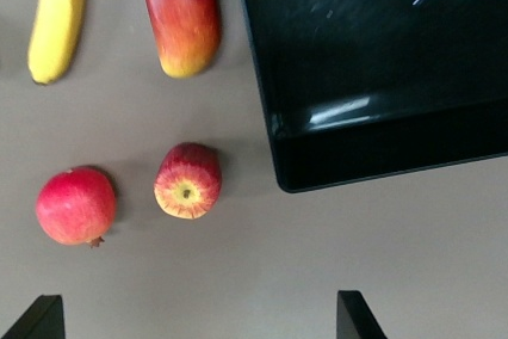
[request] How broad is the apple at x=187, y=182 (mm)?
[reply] 62
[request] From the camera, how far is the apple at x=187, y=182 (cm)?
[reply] 44.1
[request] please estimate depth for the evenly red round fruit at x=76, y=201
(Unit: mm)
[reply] 454
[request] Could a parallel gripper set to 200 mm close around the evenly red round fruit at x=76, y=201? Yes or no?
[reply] Yes
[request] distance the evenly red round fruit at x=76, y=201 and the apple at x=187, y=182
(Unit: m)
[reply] 0.113
